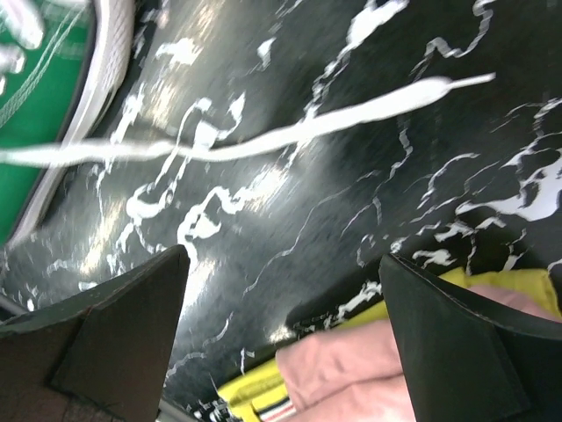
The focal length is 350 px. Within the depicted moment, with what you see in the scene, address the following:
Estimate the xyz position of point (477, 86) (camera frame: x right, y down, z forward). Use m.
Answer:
(0.093, -0.062, 0.164)

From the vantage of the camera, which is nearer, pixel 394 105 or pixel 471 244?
pixel 394 105

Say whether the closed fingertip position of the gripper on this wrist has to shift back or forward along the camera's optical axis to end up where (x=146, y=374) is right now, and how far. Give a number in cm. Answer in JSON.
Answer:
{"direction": "back", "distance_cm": 4.3}

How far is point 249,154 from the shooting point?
0.671ft

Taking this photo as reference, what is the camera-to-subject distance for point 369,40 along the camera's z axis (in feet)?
0.542

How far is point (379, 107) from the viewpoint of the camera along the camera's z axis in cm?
17.8

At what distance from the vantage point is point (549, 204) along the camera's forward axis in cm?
18.1

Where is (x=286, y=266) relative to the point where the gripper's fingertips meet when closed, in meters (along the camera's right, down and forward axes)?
(0.003, 0.016, 0.087)

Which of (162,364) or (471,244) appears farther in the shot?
(471,244)

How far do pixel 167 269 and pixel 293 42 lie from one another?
0.414 ft

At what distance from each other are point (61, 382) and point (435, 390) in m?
0.091

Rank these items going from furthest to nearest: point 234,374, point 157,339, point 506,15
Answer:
point 234,374, point 506,15, point 157,339

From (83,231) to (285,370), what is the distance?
183 mm

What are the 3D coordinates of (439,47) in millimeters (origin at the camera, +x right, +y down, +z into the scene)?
(73, -79, 161)

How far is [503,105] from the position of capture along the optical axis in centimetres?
16.6

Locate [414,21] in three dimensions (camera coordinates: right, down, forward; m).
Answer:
(0.061, -0.090, 0.158)

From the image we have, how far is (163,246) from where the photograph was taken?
0.824 ft

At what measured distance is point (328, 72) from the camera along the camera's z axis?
0.576 feet

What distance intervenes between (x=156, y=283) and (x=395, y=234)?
0.145 metres

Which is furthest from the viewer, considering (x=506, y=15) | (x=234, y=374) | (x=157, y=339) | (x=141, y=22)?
(x=234, y=374)

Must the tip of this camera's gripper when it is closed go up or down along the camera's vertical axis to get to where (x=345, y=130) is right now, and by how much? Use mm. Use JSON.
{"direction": "up", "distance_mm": 65}

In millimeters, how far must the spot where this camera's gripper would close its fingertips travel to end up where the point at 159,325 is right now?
56

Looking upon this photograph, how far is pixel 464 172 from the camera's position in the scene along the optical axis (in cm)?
18.4

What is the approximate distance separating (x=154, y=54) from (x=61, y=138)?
0.239 feet

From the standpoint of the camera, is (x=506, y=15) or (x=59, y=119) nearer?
(x=506, y=15)

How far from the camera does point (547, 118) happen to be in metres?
0.164

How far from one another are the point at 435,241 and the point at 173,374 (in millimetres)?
261
